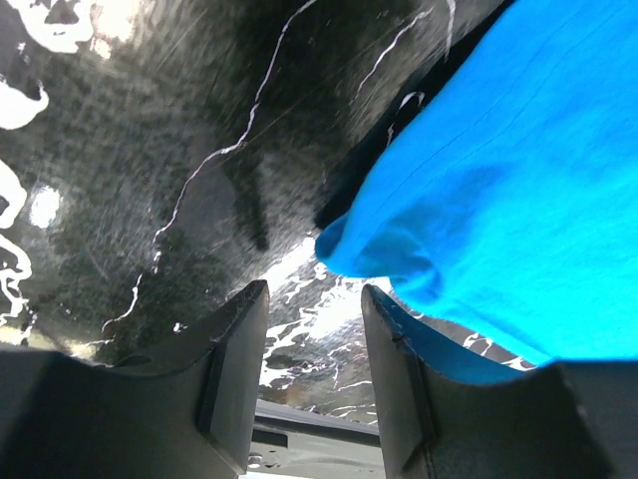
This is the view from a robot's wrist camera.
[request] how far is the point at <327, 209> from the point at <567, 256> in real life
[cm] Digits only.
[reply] 10.1
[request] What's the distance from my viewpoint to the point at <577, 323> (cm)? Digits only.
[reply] 20.2
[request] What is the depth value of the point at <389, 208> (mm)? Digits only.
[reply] 124
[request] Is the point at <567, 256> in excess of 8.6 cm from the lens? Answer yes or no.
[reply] yes
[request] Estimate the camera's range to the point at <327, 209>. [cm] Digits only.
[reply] 13.5
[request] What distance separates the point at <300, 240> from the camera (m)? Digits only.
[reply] 0.147
